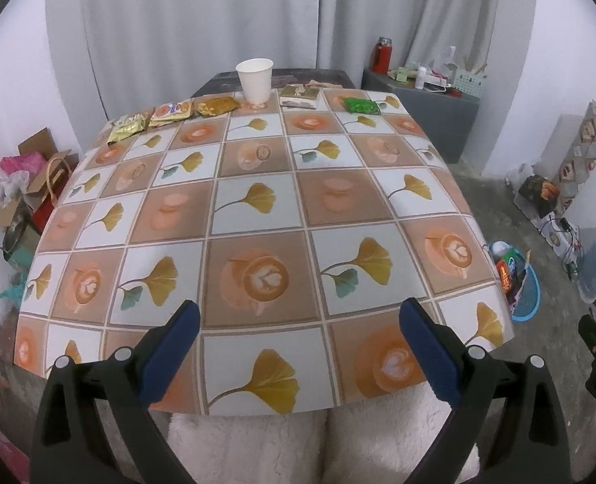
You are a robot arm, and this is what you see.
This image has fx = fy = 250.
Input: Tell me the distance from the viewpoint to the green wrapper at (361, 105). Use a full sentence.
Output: The green wrapper at (361, 105) sits 42.8 cm from the camera.
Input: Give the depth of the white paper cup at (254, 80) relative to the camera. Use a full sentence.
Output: Judging by eye, the white paper cup at (254, 80) is 39.7 cm from the camera.
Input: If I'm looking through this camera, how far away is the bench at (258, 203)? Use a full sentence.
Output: Relative to the camera, the bench at (258, 203) sits at a depth of 27.5 cm.
